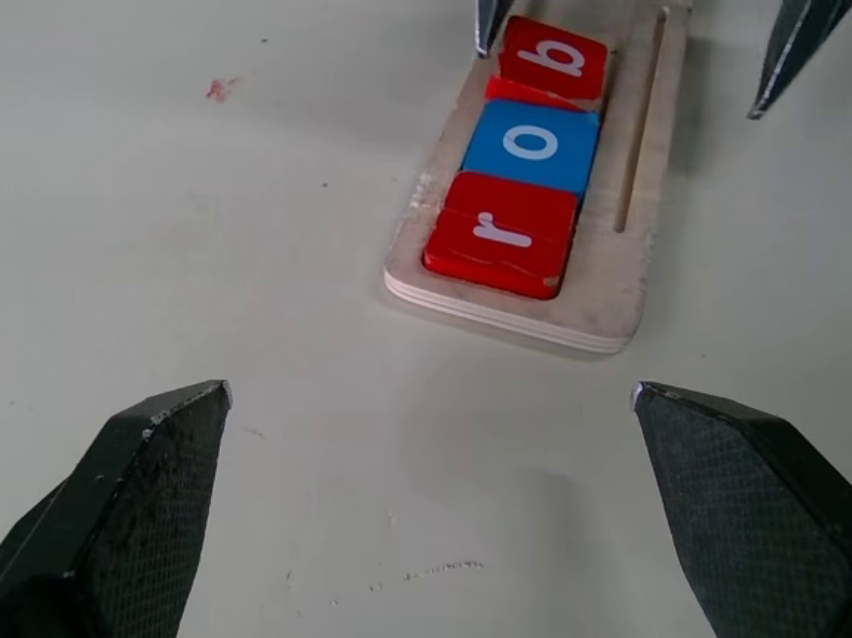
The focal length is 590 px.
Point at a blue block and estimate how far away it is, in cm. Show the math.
Location: (523, 141)
Endpoints: (477, 128), (592, 157)
Apparent size = √((592 − 477)² + (157 − 128)²) = 119 px
Actual size ≈ 3.0 cm
Distance from the camera = focal length × actual size / apparent size = 590 × 3.0 / 119 = 14.9 cm
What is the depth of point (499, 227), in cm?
13.6
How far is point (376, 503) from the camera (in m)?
0.114
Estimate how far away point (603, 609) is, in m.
0.104
